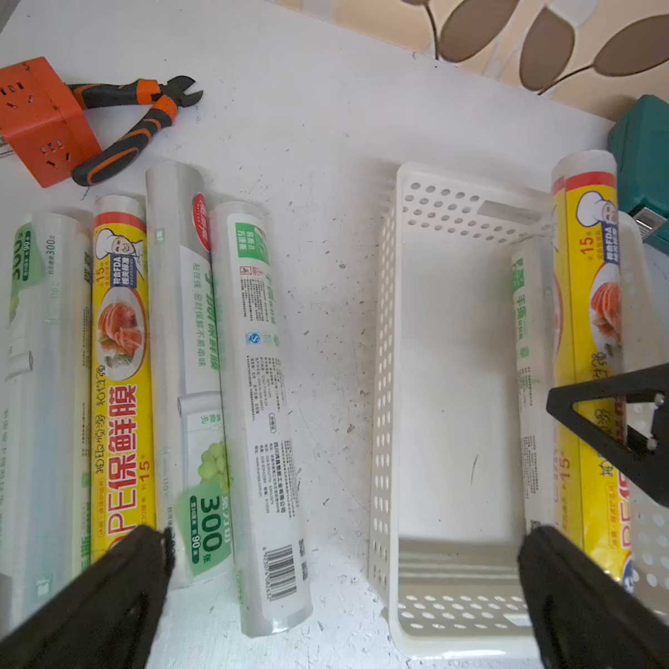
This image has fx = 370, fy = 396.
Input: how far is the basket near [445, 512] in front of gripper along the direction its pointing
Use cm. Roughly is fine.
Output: The basket near [445, 512]: 16 cm.
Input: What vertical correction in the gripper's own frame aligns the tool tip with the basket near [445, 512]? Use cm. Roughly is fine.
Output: Go 19 cm down.
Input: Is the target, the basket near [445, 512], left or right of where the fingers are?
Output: Right, judging by the image.
